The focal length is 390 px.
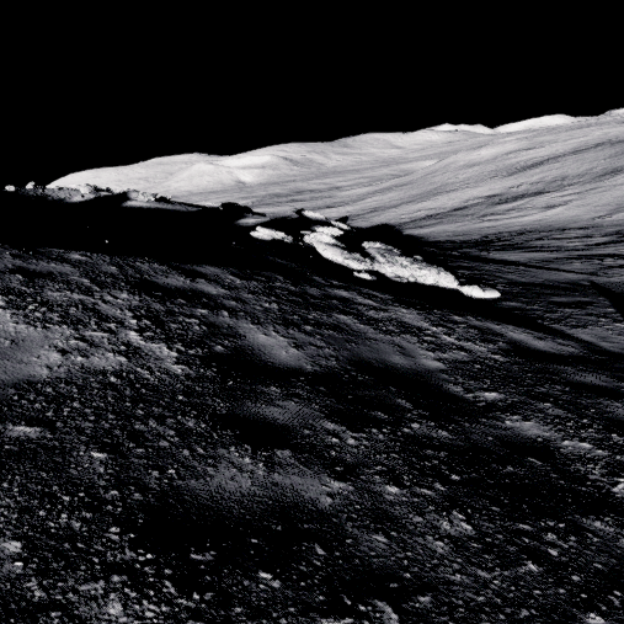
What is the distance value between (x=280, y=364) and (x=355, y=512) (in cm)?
217

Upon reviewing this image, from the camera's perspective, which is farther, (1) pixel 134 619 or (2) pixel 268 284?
(2) pixel 268 284

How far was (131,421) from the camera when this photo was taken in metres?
2.99

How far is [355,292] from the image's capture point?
7.43 m

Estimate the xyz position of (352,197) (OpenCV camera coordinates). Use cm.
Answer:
(816, -2214, 7914)

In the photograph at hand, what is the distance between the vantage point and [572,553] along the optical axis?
2.27 metres

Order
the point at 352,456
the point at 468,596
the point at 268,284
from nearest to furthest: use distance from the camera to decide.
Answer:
the point at 468,596 → the point at 352,456 → the point at 268,284

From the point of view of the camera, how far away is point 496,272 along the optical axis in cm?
1199

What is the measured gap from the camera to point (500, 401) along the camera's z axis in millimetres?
4203

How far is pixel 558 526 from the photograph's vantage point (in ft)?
8.16

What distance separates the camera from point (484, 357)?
5.46m

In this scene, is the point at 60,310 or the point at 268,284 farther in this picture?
the point at 268,284

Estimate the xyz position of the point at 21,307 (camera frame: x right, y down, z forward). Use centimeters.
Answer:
(-313, -3, 444)

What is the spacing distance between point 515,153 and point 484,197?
33.1 m

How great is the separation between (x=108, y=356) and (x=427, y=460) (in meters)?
3.10

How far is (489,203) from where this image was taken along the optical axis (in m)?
36.5

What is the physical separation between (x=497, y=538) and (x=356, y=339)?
3300 mm

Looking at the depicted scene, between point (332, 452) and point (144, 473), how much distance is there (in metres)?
1.32

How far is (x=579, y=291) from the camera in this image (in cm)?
1015

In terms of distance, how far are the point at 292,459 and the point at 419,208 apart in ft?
152

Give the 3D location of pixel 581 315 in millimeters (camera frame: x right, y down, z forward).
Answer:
(5668, 92, 8029)

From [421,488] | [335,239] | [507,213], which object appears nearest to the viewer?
[421,488]
